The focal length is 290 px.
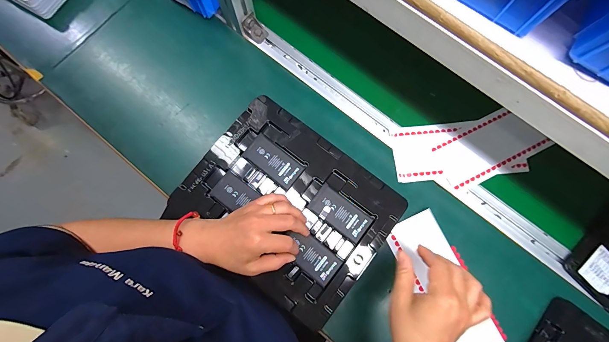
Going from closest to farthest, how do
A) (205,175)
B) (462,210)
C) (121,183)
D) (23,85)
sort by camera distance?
(205,175) < (462,210) < (23,85) < (121,183)

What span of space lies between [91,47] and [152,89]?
0.497ft

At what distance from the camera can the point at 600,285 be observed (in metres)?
0.42

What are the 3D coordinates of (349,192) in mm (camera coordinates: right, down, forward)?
(65, 31, 413)

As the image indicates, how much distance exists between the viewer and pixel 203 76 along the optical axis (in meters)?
0.52

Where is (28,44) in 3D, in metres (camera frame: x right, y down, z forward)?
(-0.495, -0.228, 0.512)

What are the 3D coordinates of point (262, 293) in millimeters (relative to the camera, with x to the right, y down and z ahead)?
(-55, 158, 368)

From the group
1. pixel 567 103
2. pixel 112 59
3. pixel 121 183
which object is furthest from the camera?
pixel 121 183

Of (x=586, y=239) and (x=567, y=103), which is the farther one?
(x=586, y=239)

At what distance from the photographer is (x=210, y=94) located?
50.8cm

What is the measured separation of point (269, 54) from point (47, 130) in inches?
51.87

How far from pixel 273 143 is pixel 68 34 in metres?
0.47

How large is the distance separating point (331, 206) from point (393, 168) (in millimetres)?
137

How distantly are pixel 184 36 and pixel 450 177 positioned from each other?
0.54m

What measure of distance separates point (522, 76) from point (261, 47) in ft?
1.34

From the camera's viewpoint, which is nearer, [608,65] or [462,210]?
[608,65]

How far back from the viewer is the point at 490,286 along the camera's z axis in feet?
1.44

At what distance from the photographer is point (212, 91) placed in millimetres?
512

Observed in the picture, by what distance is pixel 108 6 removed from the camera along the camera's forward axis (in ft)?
1.77

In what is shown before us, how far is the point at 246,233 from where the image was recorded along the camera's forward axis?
0.34 metres

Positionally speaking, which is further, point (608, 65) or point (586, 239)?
point (586, 239)

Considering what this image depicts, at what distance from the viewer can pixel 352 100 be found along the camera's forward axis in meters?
0.51

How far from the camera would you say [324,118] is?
50.2 cm
